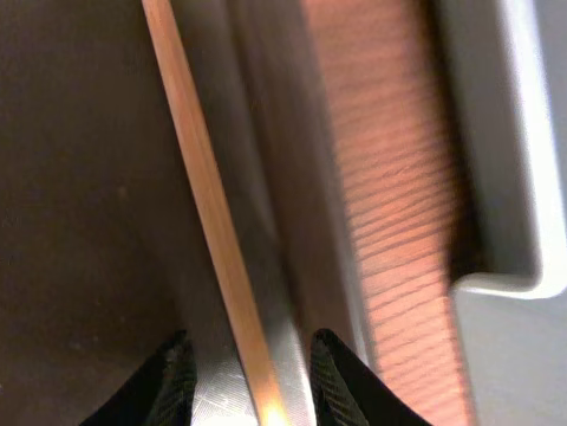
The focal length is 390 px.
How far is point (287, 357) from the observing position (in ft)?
0.344

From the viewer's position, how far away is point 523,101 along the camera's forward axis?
9.2cm

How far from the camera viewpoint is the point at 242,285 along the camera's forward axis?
0.097 metres

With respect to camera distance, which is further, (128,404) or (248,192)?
(248,192)

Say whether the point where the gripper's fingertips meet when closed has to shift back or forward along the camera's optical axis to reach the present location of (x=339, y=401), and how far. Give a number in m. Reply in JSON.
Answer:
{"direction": "back", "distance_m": 0.027}

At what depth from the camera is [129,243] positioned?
3.50 inches

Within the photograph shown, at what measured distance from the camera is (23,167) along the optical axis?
8.1 cm

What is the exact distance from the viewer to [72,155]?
0.275 ft

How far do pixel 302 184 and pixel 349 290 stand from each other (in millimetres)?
32

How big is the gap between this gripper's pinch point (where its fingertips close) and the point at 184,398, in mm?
19

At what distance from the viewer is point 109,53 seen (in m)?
0.086

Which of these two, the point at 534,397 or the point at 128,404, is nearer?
the point at 128,404

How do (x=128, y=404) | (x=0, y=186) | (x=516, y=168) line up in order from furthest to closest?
(x=516, y=168), (x=0, y=186), (x=128, y=404)

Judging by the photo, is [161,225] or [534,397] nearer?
[161,225]

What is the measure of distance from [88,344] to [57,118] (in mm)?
53

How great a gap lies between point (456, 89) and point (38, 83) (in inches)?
4.67

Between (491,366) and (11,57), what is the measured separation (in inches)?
6.13

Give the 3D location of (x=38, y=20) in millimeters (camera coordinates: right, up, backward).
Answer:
(-55, 43, -82)

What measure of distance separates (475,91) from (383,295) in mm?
65

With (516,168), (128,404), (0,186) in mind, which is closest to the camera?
(128,404)

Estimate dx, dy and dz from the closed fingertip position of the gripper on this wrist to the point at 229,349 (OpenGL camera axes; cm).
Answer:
(-0.5, -0.1, -0.4)

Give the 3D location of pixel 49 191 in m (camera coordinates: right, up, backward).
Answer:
(-0.053, 0.005, -0.082)

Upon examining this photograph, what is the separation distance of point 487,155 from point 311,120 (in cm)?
5.4

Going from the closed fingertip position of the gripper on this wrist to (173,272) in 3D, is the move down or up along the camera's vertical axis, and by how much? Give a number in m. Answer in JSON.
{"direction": "up", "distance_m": 0.019}

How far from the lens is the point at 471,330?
0.127 metres

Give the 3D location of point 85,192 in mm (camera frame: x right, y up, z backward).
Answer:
(-46, 5, -85)

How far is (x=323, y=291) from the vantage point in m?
0.106
